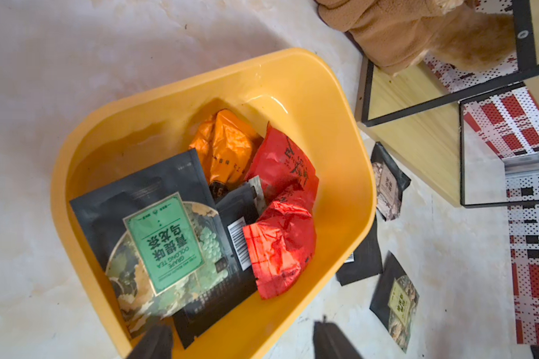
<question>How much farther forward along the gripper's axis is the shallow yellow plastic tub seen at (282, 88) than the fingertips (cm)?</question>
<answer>~22.9 cm</answer>
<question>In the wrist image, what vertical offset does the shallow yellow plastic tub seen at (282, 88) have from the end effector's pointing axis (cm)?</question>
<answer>2.6 cm up</answer>
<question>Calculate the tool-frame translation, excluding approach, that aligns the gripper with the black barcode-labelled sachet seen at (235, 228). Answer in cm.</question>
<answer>0.4 cm left, 4.7 cm down</answer>
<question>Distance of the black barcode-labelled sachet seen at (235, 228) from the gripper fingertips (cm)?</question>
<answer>~12.5 cm</answer>
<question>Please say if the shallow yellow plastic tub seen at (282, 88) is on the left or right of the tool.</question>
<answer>right</answer>
